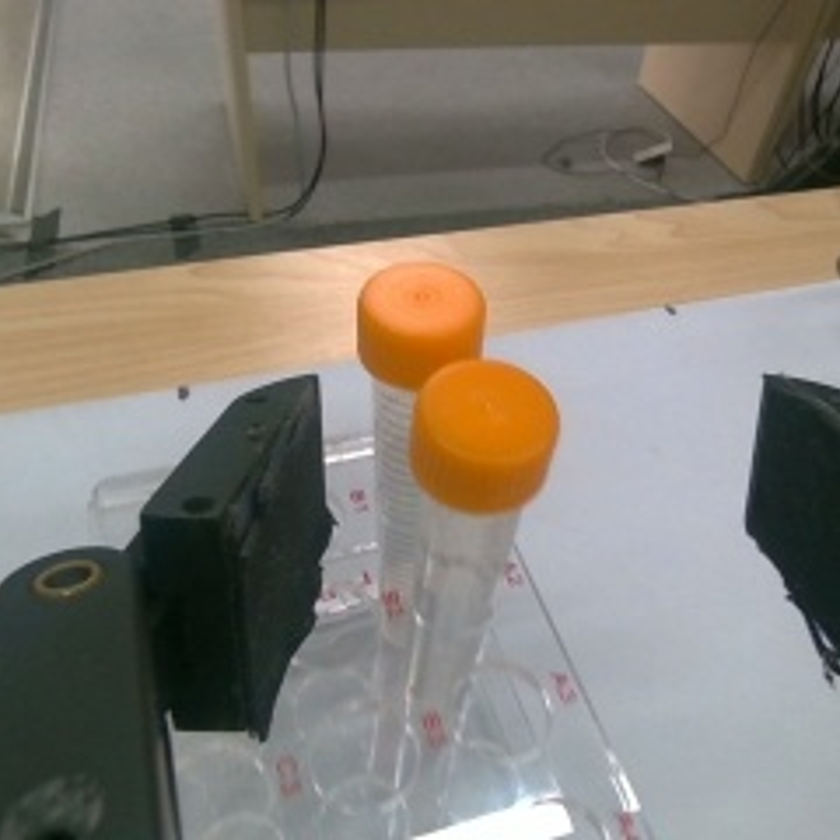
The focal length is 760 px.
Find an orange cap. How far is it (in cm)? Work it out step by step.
Pixel: (484, 432)
Edges: (486, 362), (486, 512)
Size in pixels = 512 - 362 = 150 px
True size: about 2.2 cm
Depth = focal length * true size / size in pixels = 760 * 2.2 / 150 = 11.1 cm
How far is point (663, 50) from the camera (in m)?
1.97
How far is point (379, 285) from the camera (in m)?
0.12
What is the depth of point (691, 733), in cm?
20.0
